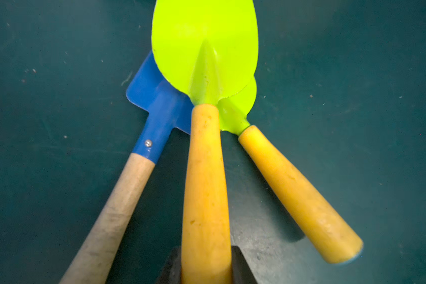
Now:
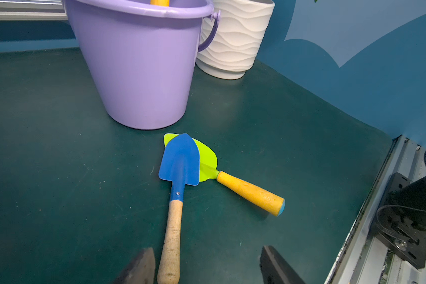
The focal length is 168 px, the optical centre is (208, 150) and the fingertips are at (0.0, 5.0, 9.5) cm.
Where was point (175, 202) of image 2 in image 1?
[137, 159]
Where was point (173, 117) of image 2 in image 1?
out of view
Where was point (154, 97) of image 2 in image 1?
out of view
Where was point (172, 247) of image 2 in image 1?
[95, 249]
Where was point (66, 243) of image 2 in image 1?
out of view
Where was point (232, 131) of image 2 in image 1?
[308, 49]
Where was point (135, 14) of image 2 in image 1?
out of view
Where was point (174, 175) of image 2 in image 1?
[157, 103]
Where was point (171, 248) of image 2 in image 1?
[92, 250]
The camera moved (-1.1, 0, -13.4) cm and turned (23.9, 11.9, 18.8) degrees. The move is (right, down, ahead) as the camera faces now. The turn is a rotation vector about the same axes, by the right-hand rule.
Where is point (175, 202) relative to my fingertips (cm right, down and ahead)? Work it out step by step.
Same point in image 1: (137, 159)
Lens distortion: small
Corrected for the turn = (137, 159) rotated by (-23.9, -11.9, -18.8) degrees = (97, 279)
Disparity in x = 97 - 175 = -78 px
Pixels from centre = 97 - 208 = -111 px
Depth = (focal length * move right - pixels from centre * move ahead) / disparity = (168 * (-1.1) - (-111) * (-13.4)) / (-78) = (-184.8 - 1487.4) / (-78) = -1672.2 / (-78) = 21.4 cm
Right of the camera ~ -4.2 cm
Down from the camera ~ 6.1 cm
From the fingertips = (right, down, depth) - fingertips = (-4.2, 6.1, 21.4) - (0.0, 5.0, 9.5) = (-4.2, 1.1, 11.9) cm
Between the fingers? no
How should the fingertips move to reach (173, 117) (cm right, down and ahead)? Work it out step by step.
Same point in image 1: out of view, so can't triangulate
Depth ~ 30.4 cm
Right of the camera ~ -6.4 cm
Down from the camera ~ -5.6 cm
From the fingertips = (right, down, depth) - fingertips = (-6.4, -5.6, 30.4) - (0.0, 5.0, 9.5) = (-6.4, -10.6, 20.9) cm
Between the fingers? no
